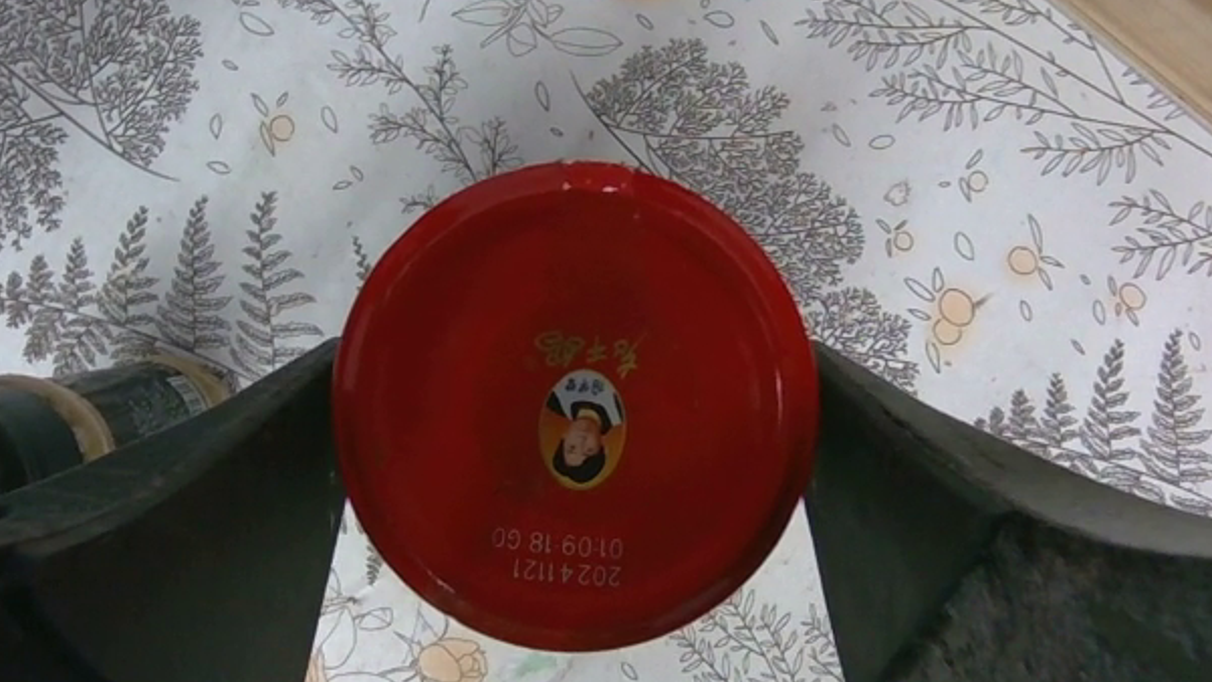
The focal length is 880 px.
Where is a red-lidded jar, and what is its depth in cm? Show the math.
Pixel: (577, 380)
Edges: (575, 164), (575, 650)
Apparent size = 650 - 164 = 486 px
True size ≈ 6.4 cm
Depth = focal length × true size / apparent size = 880 × 6.4 / 486 = 11.6 cm
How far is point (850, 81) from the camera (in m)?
0.256
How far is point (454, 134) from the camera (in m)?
0.254
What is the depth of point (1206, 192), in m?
0.255
